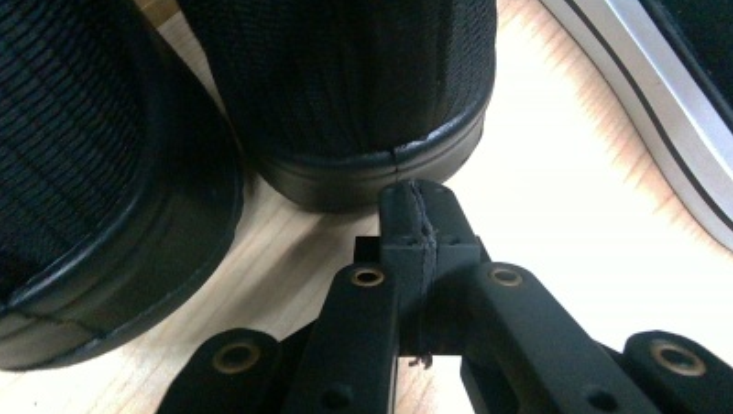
Prompt: What's the camera's distance to the spot at 559,257, in millimeters?
Response: roughly 131 mm

Prompt: the depth at the spot at 647,224, in millimeters?
Response: roughly 133 mm

Prompt: Is the spot at 567,37 less than 70 mm out from the lens? (Y/N)
Response: N

Prompt: Along the viewing direction, how far away is the spot at 636,176, in millimeters?
Response: roughly 136 mm

Prompt: What's the distance to the spot at 594,213 from the camera position, in millimeters?
Response: roughly 134 mm

Prompt: Looking at this photo, what's the depth of the spot at 550,19, in millimeters?
Response: roughly 150 mm

